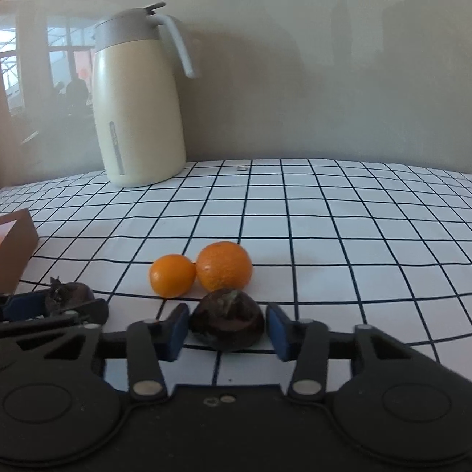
With the dark fruit at (227,321) as the fixed target, is the cream thermos jug moved down or up in the image? down
If a person carried the dark fruit at (227,321) to the cream thermos jug, would they be moving it farther from the camera or closer to the camera? farther
Moving the dark fruit at (227,321) toward the cream thermos jug: is that a move to the left or to the right in this view? left
Is the dark fruit at (227,321) narrow enough to go between the gripper's fingers at their full opening of 2 centimetres? (Y/N) N
